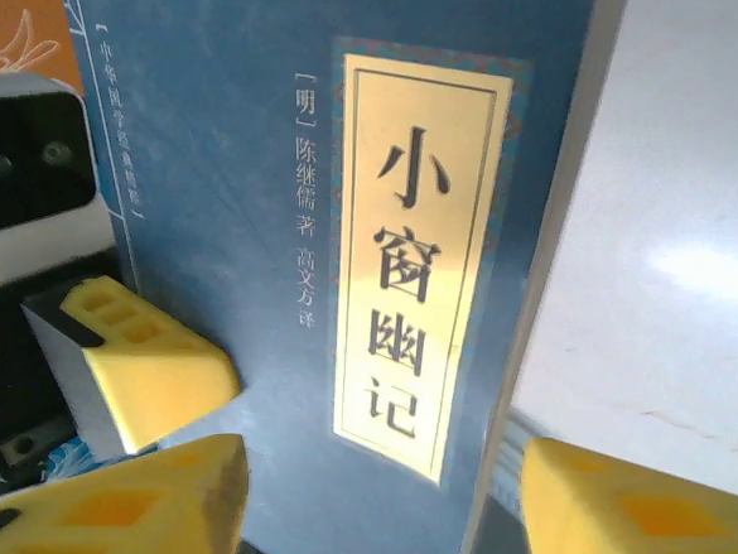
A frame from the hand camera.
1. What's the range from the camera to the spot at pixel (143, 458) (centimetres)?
The camera is 7.9 centimetres from the spot at pixel (143, 458).
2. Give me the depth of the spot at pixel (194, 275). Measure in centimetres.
About 13.6 centimetres.
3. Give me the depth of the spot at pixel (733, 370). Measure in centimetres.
About 23.7 centimetres.
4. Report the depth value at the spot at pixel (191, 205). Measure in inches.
4.9 inches from the camera.
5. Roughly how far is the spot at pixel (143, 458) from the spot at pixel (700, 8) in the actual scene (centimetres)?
The distance is about 25.2 centimetres.
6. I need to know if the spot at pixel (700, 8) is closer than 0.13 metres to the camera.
no
